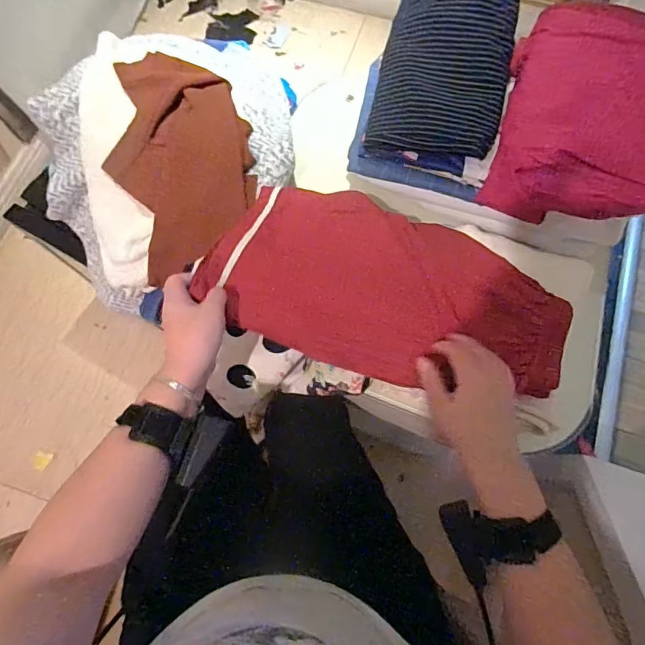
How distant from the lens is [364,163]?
604 mm

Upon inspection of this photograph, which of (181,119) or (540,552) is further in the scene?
(181,119)

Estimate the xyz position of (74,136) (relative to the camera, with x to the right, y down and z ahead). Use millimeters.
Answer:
(-379, -284, 665)

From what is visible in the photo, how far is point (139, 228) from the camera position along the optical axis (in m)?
0.63

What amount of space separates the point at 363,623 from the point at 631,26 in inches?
30.14

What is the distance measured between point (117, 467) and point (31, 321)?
1.09 m

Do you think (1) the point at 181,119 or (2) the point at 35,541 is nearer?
(2) the point at 35,541

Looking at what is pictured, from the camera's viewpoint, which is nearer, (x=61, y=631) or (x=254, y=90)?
(x=61, y=631)

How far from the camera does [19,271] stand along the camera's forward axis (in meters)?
1.26

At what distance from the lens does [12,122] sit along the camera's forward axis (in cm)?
124.6

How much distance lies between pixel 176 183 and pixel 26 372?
92.5 cm

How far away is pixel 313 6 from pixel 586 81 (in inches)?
50.75

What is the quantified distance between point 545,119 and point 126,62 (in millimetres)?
585

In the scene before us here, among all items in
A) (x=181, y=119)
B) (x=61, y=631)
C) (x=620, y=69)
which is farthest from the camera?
(x=181, y=119)

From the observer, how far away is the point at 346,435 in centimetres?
67.0

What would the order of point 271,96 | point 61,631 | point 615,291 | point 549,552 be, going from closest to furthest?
point 61,631, point 549,552, point 271,96, point 615,291

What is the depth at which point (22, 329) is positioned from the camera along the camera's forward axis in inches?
48.80

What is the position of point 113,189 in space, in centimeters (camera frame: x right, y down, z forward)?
(-30.4, -19.4, 63.3)

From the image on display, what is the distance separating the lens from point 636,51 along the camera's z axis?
0.52m

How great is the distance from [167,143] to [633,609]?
0.88 m

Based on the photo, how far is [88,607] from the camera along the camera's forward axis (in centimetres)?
35.1

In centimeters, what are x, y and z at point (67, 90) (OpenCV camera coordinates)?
(-37.9, -34.4, 64.7)

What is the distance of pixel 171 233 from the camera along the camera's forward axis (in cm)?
61.8
